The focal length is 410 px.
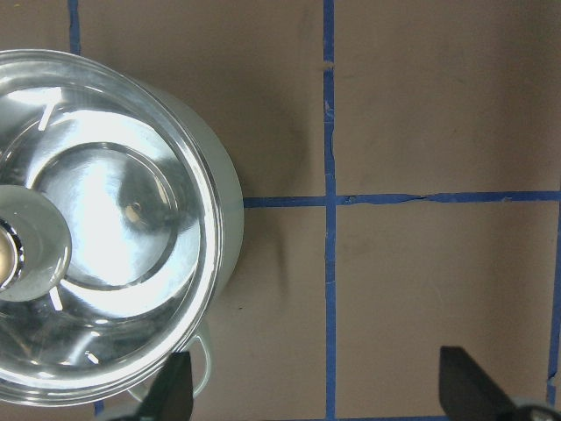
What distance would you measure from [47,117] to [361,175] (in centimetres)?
27.8

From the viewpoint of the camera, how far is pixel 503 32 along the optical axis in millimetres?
384

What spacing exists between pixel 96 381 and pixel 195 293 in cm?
9.4

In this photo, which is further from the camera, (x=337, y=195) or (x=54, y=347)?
(x=337, y=195)

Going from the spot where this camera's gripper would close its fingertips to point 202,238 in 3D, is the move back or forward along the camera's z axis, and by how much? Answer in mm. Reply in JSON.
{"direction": "forward", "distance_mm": 123}

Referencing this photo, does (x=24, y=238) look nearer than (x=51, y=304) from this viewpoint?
Yes

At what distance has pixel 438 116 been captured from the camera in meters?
0.39

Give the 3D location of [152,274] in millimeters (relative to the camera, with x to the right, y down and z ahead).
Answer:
(-118, 59, 359)

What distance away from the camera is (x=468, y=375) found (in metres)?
0.12

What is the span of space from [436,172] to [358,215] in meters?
0.09

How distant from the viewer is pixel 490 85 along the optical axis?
38.9cm

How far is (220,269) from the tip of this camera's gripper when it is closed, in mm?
133

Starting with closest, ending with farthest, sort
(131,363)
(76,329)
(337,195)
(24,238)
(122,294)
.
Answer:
(24,238)
(131,363)
(76,329)
(122,294)
(337,195)

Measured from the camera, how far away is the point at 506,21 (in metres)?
0.38

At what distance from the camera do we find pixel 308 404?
42.5 centimetres

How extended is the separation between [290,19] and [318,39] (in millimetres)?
32

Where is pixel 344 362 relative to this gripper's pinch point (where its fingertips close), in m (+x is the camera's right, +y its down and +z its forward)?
(0.050, 0.101, 0.260)

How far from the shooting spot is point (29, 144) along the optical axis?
1.110 feet

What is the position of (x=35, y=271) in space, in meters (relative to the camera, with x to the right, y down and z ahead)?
(-0.142, 0.036, 0.228)

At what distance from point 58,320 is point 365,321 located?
0.932 feet

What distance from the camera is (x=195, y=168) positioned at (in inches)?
10.59

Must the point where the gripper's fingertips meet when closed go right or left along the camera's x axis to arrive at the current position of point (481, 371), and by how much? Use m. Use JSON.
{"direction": "right", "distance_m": 0.050}

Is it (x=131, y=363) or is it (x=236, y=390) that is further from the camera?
(x=236, y=390)

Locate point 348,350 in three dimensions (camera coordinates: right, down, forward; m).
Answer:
(0.065, 0.147, 0.418)

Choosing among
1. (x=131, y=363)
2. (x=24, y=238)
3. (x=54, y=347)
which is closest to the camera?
(x=24, y=238)

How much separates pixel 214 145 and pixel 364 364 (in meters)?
0.27

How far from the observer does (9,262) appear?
211mm
